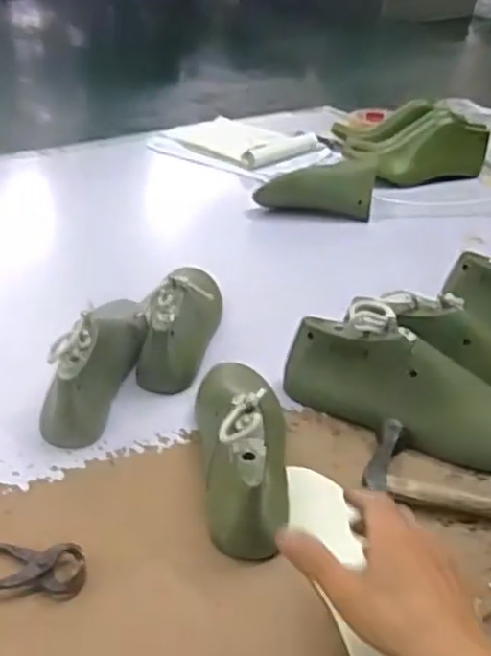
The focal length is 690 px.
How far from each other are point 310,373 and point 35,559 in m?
0.326

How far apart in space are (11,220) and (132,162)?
0.311 metres

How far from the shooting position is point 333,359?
68.5 cm

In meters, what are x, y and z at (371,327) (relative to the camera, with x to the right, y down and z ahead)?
(0.113, 0.002, 0.673)

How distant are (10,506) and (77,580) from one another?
0.112 meters

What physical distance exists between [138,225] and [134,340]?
49.3 centimetres

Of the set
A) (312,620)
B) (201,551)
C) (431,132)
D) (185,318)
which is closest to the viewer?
(312,620)

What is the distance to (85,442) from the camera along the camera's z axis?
24.53 inches

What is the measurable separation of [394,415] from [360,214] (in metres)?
0.539

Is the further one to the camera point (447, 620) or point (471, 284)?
point (471, 284)

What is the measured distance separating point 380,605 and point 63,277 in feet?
2.534

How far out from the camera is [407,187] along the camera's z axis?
4.242 feet

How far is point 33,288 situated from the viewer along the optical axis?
3.225 feet

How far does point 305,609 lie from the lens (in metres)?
0.485

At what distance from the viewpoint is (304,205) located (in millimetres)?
1127

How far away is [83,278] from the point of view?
3.418 feet

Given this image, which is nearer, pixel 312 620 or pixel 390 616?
pixel 390 616

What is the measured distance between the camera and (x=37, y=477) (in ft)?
1.912

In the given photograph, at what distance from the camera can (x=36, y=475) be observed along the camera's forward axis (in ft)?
1.922

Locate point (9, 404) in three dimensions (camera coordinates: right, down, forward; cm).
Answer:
(-24.5, 7.8, 68.8)

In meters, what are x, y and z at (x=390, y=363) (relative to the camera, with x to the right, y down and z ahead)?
(0.130, 0.035, 0.664)

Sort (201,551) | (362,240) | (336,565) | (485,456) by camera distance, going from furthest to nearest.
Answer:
(362,240) → (485,456) → (201,551) → (336,565)

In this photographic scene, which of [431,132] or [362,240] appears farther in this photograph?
[431,132]
